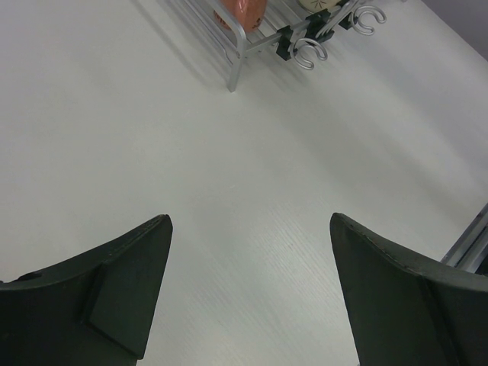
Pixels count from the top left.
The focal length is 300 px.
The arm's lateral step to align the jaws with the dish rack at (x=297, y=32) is 60 mm right.
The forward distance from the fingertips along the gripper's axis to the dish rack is 315 mm.
